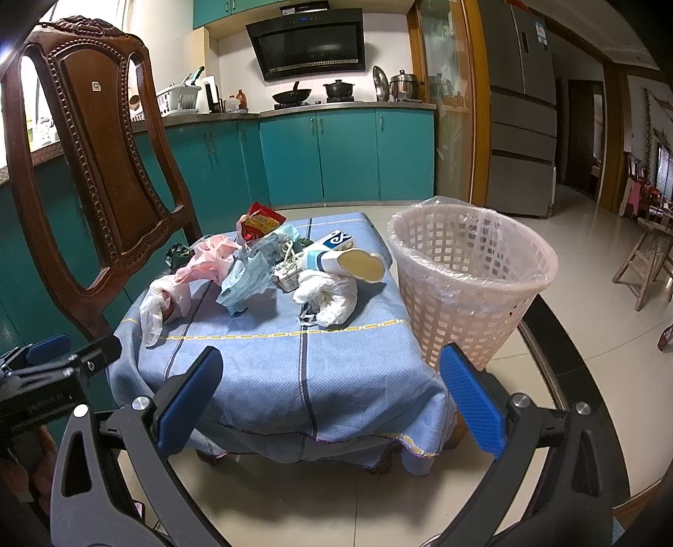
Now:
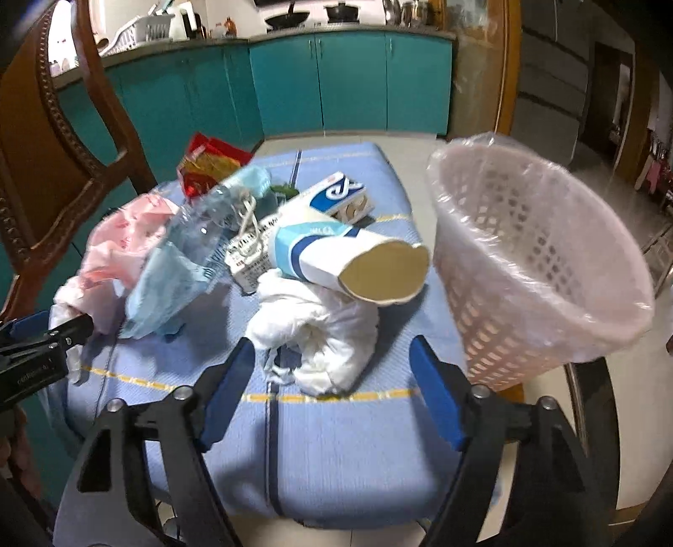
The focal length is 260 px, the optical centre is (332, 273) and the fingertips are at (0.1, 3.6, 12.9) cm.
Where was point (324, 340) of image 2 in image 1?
[331, 298]
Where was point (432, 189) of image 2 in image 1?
[388, 235]
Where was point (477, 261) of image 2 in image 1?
[410, 267]
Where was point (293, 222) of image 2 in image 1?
[316, 249]
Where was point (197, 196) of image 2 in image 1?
[253, 240]
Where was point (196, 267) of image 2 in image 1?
[268, 267]
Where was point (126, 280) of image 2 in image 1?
[216, 275]
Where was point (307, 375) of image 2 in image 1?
[323, 315]
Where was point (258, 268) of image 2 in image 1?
[294, 277]
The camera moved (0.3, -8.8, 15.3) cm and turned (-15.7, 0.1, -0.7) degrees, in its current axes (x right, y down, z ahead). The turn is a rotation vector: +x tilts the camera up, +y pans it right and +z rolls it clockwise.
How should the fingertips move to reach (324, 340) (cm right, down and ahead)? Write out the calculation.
Match in image 1: (331, 298)
Lens distortion: small
With the camera's turn undone = (331, 298) rotated by (15.7, -0.1, 0.7) degrees = (331, 226)
Disparity in y = 226 − 340 = -114 px
Pixels from centre = 226 − 273 = -47 px
Depth = (focal length × move down − pixels from centre × move ahead) ÷ disparity = (260 × (-8.8) − (-47) × 15.3) ÷ (-114) = (-2288 − (-719.1)) ÷ (-114) = -1568.9 ÷ (-114) = 13.8 cm
Right of the camera = (x − centre x) × depth ÷ focal length = (324 − 332) × 13.8 ÷ 260 = -0.4 cm
Down from the camera = (y − centre y) × depth ÷ focal length = (340 − 273) × 13.8 ÷ 260 = 3.6 cm
Offset = (right, down, depth) − fingertips = (-0.4, 3.6, 13.8) − (0.1, 3.6, 12.9) = (-0.5, 0.0, 0.9) cm
Would the fingertips close on that exact spot? maybe
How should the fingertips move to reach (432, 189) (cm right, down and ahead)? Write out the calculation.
Match in image 1: (388, 235)
Lens distortion: too large to triangulate
Depth ≈ 18.5 cm
Right of the camera ≈ 7.8 cm
Down from the camera ≈ -6.6 cm
Offset = (right, down, depth) − fingertips = (7.8, -6.6, 18.5) − (0.1, 3.6, 12.9) = (7.7, -10.2, 5.6) cm
Would the fingertips close on that exact spot? no
